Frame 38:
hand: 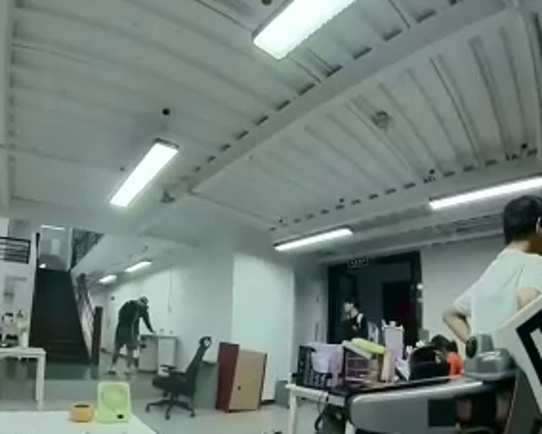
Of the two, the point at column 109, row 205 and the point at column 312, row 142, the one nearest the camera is the point at column 312, row 142.
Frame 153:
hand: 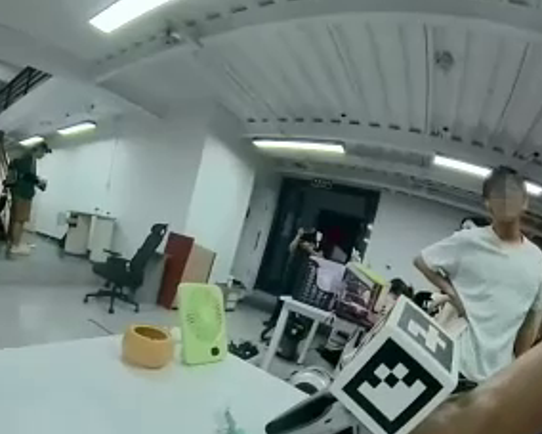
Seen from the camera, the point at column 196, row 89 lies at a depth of 367 centimeters.
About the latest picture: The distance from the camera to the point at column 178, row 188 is 377 centimeters.
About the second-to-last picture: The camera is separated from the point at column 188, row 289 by 473 centimeters.
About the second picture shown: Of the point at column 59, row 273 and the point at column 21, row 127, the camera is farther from the point at column 21, row 127.
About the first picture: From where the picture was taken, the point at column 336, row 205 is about 416 centimeters away.
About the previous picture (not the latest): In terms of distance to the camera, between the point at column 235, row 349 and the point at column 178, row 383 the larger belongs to the point at column 235, row 349.
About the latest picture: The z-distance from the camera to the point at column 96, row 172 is 435 centimeters.
